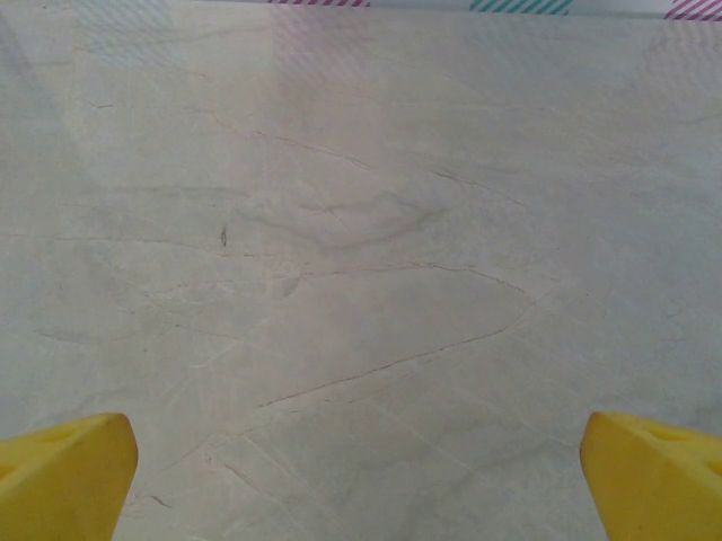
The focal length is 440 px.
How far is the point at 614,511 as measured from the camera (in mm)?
85

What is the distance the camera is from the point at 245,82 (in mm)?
287

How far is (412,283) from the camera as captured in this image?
0.627 feet

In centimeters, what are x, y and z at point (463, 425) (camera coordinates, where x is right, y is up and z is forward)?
(3.8, -5.3, 15.4)

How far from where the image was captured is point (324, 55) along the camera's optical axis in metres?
0.313

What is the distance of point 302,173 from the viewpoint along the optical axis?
9.17 inches

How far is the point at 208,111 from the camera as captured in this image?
0.872ft

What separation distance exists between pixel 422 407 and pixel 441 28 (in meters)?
0.311

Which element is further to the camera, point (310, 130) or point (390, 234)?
point (310, 130)

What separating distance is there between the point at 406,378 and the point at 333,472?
1.67 inches

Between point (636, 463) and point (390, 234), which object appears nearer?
point (636, 463)

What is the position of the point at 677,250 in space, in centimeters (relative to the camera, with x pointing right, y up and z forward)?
(15.4, 1.0, 20.9)

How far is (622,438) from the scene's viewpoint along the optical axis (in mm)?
84

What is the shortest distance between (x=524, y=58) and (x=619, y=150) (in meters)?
0.112

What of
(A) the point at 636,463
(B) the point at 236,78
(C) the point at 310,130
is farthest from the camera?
(B) the point at 236,78

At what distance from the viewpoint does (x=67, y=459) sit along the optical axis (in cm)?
7.3

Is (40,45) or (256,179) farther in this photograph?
(40,45)

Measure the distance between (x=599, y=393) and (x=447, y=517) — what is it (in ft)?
0.244

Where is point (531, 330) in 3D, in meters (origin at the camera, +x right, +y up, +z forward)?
(0.072, -0.024, 0.178)

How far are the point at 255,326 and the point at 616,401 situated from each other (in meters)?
0.139

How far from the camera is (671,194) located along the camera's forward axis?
0.234 meters

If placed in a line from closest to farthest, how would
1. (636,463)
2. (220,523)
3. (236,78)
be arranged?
(636,463), (220,523), (236,78)

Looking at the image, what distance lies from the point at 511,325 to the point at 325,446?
0.290 ft
